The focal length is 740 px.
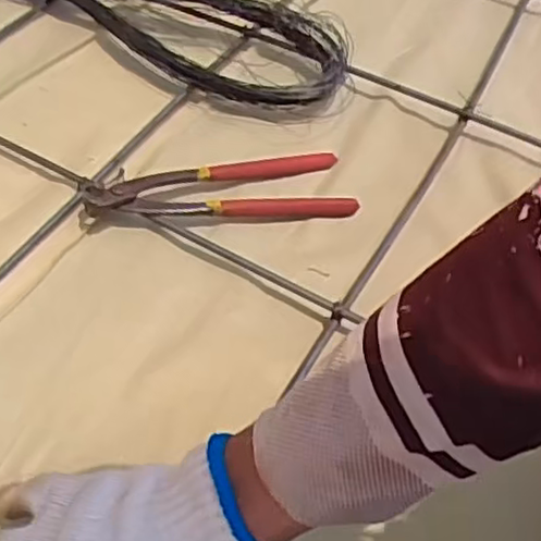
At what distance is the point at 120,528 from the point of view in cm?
35.7

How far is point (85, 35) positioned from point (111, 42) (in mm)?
33

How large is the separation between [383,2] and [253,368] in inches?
19.39

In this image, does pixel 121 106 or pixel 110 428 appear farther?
pixel 121 106

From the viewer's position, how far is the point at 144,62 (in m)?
0.718

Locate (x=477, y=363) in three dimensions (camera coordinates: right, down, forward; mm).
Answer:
(79, 35, 285)

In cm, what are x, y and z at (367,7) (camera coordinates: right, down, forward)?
(10.6, -28.9, 79.5)

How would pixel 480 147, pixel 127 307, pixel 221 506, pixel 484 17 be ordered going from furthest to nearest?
1. pixel 484 17
2. pixel 480 147
3. pixel 127 307
4. pixel 221 506

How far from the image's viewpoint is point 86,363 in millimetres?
497

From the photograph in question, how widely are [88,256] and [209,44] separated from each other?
1.009 feet

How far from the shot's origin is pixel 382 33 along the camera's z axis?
2.525ft

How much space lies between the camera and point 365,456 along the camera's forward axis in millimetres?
310

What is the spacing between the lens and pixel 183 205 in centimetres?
58.8

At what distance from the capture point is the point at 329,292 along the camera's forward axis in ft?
1.843

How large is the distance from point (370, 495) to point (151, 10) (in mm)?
598

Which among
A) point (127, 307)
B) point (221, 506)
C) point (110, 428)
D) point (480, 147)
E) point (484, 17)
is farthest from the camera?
point (484, 17)

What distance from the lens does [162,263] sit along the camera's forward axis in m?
0.569

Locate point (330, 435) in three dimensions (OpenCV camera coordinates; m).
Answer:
(0.026, 0.071, 0.318)

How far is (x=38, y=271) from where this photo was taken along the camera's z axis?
0.557 meters

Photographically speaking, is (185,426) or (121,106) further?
(121,106)

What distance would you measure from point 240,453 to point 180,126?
0.404m

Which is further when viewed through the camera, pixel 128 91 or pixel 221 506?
pixel 128 91

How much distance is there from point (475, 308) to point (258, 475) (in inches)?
4.93
